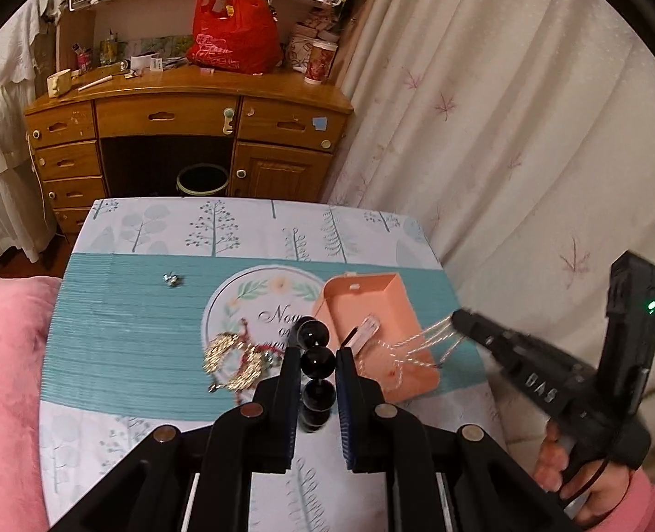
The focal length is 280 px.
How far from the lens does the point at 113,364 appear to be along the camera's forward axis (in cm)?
25.0

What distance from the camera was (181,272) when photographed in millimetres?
359

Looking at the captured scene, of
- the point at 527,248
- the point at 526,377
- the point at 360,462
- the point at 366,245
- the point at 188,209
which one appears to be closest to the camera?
the point at 360,462

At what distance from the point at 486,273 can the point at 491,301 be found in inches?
1.90

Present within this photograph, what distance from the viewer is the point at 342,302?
1.344 ft

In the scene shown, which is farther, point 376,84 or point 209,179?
point 209,179

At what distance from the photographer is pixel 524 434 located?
1.025 feet

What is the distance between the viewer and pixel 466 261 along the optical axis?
1.678 ft

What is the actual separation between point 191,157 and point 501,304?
128.4 cm

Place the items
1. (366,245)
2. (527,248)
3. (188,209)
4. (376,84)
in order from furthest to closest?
(376,84) > (366,245) > (188,209) > (527,248)

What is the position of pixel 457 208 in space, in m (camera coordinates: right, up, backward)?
(0.253, 0.114, -0.505)

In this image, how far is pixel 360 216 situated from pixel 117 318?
45.8 cm

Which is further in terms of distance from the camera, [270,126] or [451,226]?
[270,126]

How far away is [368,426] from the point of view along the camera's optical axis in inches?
2.71

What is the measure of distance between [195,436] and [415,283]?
0.470 metres

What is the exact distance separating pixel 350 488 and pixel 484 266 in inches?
15.76

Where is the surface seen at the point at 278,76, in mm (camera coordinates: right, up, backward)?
(-167, 703, -863)

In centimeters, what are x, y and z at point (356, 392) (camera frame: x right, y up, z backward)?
(0.9, -4.0, -8.3)

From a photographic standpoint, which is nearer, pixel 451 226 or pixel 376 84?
pixel 451 226

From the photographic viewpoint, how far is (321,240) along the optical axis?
0.480 m

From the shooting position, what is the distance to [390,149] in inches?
24.28

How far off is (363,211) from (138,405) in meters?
0.513

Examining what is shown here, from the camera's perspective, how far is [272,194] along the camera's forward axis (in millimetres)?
1023
